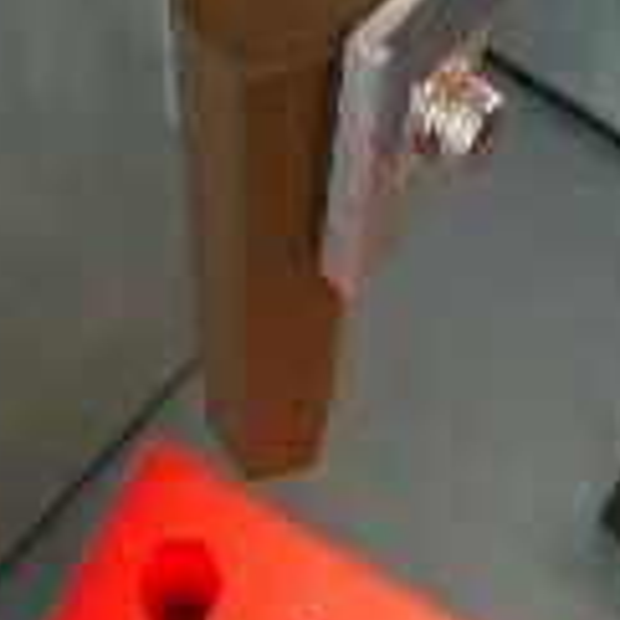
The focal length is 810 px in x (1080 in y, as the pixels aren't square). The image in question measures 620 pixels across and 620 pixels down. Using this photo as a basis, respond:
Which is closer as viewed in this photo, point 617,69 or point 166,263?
point 166,263

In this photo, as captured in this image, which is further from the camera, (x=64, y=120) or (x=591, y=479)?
(x=591, y=479)

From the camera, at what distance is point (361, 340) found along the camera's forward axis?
0.482 m

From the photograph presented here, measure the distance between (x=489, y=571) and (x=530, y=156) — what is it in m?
0.254

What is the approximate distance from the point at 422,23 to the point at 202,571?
28.2cm

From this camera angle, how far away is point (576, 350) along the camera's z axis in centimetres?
49.3

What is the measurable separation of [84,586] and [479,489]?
213mm

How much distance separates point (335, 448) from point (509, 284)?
0.150 m

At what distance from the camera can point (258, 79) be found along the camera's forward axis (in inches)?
4.44

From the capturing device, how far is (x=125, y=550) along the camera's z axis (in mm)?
345

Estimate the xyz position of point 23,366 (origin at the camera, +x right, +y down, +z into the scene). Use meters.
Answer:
(-0.145, 0.021, 0.392)

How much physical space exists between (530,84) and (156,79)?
0.308m

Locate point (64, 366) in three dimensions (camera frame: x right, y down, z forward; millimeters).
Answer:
(-128, 22, 406)

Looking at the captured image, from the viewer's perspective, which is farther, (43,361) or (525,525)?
(525,525)

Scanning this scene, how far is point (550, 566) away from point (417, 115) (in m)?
0.345

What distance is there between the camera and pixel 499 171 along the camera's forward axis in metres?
0.570

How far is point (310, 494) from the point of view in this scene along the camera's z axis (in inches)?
16.74

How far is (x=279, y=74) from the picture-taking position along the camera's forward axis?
113 millimetres

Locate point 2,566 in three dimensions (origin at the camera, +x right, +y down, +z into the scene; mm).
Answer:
(-153, 96, 385)

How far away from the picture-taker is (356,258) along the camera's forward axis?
4.94 inches

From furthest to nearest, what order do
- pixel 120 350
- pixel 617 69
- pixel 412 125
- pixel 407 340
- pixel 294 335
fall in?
pixel 617 69 > pixel 407 340 > pixel 120 350 > pixel 294 335 > pixel 412 125

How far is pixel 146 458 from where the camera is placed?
370 mm

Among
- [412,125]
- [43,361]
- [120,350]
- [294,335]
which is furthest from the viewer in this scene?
[120,350]
